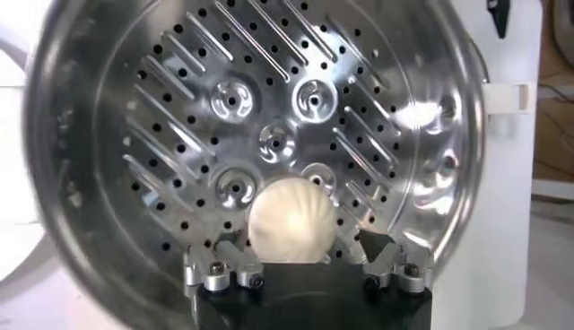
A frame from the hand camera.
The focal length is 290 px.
depth at the spot at [517, 60] ... 524 mm.
the spot at [417, 277] or the steamer near [161, 125] in front ... The spot at [417, 277].
closer: the spot at [18, 298] or the spot at [367, 153] ... The spot at [367, 153].
the spot at [77, 160] range from camera ... 192 mm.
camera-to-spot at [259, 67] distance ... 254 mm.
Euclidean the steamer near [161, 125]–the spot at [18, 298] ... 302 mm.
measured distance the spot at [259, 67] to the spot at [367, 153] ... 130 mm.
real distance the spot at [429, 38] to the spot at [77, 160] ... 279 mm.
